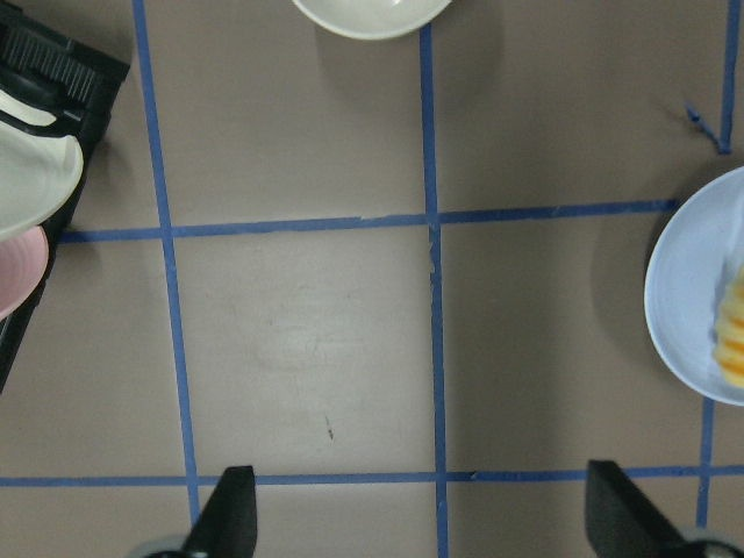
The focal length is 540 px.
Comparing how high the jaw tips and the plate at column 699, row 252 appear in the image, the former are lower.
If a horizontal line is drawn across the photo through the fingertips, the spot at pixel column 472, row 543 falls below it.
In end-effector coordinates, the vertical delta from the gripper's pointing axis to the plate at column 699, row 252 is 4.8 cm up.
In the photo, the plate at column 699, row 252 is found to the right of the gripper.
